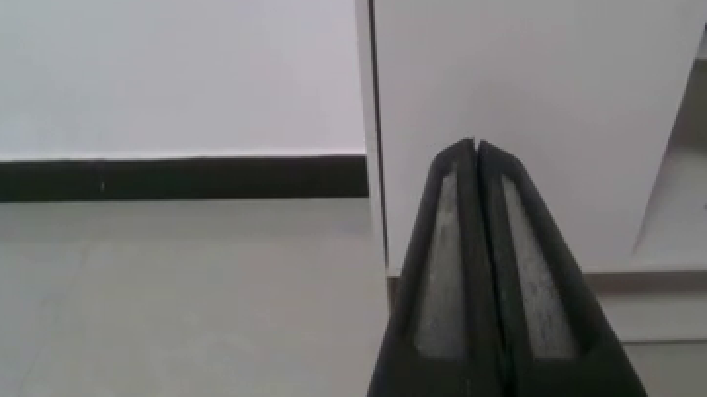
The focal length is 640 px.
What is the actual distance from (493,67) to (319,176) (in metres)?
0.371

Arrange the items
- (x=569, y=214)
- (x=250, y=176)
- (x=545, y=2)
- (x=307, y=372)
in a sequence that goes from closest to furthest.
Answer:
(x=545, y=2) < (x=569, y=214) < (x=307, y=372) < (x=250, y=176)

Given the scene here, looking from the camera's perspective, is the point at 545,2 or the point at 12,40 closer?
the point at 545,2

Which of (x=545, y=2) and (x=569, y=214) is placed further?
(x=569, y=214)

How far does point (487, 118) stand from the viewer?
431mm

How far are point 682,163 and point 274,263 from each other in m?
0.436

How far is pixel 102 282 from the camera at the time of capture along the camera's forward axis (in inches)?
28.09

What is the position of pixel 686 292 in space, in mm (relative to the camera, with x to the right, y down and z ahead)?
(343, 97, 626)

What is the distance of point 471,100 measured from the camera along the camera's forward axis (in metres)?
0.423

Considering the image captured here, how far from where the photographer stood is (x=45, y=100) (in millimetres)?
712

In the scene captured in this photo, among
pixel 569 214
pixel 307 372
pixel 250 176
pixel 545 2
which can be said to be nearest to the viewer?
pixel 545 2

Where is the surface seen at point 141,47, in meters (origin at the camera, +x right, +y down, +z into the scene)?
(-0.210, -0.151, 0.666)

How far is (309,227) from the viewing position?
0.739m

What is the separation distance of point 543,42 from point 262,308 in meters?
0.413

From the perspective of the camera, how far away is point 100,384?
2.081ft

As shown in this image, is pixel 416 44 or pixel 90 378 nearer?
pixel 416 44

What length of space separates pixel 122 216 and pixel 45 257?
0.290ft

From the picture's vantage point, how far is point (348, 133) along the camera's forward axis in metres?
0.717

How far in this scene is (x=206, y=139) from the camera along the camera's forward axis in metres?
0.732

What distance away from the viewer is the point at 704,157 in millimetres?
599

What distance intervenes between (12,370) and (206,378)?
0.618 feet

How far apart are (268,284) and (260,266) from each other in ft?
0.085

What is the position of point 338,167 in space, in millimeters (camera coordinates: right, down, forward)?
(-14, -36, 739)
